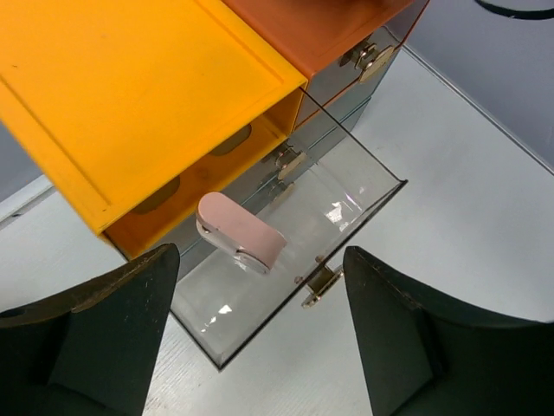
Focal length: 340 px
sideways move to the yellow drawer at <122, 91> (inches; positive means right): -3.4
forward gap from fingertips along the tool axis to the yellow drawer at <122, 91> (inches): 4.0
